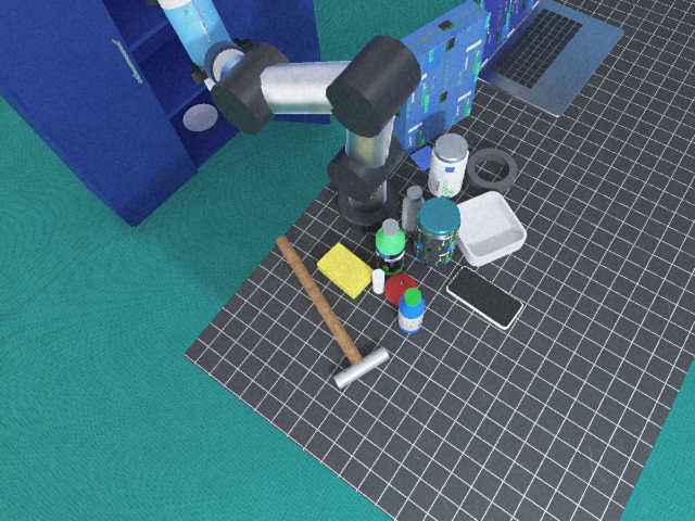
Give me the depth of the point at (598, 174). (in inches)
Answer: The point at (598, 174) sits 45.0 in from the camera.
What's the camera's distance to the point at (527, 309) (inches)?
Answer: The distance from the camera to the point at (527, 309) is 40.1 in.
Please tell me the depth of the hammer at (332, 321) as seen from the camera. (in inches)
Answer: Measured from the camera, the hammer at (332, 321) is 39.8 in away.
